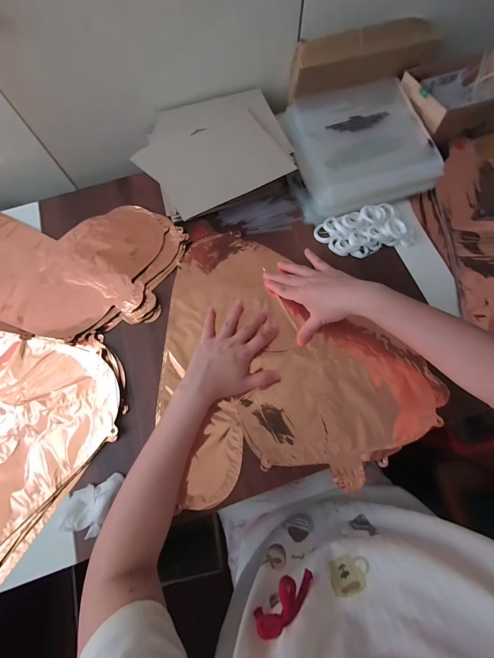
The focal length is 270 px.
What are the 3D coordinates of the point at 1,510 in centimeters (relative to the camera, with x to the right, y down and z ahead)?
(-30.3, 22.4, 33.1)

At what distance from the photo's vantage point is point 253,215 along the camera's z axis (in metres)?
0.462

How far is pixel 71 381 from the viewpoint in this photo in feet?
1.255

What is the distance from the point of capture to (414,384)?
373mm

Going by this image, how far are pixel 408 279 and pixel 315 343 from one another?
187mm

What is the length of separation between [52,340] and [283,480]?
1.265 feet

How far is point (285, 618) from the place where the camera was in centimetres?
22.4

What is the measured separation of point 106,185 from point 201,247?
233 millimetres

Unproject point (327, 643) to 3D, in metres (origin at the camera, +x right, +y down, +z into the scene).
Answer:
(0.062, 0.241, 0.205)

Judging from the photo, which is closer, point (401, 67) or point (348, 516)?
point (348, 516)

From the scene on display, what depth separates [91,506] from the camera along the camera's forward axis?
32.4 cm

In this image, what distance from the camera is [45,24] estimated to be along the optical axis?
0.374m

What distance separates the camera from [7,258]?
0.443 metres

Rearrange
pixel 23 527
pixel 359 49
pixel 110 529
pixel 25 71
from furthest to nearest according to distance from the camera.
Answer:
pixel 359 49
pixel 25 71
pixel 23 527
pixel 110 529

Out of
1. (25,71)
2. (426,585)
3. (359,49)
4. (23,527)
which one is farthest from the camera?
(359,49)

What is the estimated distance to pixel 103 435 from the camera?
1.170 ft

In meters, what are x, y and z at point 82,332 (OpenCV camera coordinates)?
(-0.246, 0.005, 0.400)

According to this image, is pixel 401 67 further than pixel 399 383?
Yes

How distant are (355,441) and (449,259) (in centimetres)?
32.6

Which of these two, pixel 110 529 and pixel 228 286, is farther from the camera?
pixel 228 286

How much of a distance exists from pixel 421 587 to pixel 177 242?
0.498 metres

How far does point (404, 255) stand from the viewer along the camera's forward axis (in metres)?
0.436

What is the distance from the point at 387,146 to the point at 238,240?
0.296 meters
